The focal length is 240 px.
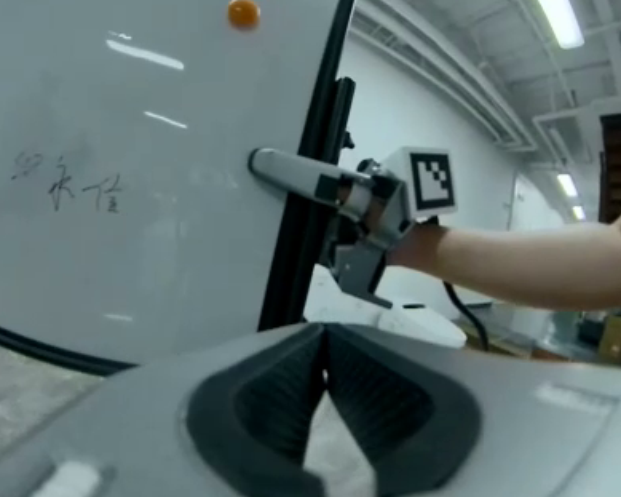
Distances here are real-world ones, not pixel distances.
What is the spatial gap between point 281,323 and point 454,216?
8.195 feet

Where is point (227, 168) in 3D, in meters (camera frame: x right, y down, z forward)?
(-0.074, -0.069, 0.196)

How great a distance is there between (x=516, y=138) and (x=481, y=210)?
990 mm

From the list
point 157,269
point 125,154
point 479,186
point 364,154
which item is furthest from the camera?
point 479,186

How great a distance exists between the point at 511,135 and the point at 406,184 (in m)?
3.180

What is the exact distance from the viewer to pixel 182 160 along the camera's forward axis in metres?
0.180

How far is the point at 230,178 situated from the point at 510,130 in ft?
10.384

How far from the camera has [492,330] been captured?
2.158m

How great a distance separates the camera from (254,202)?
210 mm

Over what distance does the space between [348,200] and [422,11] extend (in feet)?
7.304

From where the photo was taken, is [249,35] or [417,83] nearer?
[249,35]

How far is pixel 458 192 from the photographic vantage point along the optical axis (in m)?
2.183

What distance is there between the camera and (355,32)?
1.320 m

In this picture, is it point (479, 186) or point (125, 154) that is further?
point (479, 186)

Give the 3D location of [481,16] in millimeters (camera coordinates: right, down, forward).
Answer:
(1326, -1686, 1051)

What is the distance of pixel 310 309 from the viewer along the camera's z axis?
5.551ft

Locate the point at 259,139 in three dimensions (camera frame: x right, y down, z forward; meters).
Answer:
(-0.047, -0.098, 0.200)

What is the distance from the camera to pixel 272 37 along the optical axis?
0.180 metres

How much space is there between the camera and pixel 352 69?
1449 millimetres

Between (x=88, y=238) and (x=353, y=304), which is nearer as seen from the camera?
(x=88, y=238)

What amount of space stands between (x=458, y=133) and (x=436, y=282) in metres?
1.543

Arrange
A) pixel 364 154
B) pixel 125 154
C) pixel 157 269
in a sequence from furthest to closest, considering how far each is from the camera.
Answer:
pixel 364 154 > pixel 157 269 > pixel 125 154

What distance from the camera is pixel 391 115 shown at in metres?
1.668
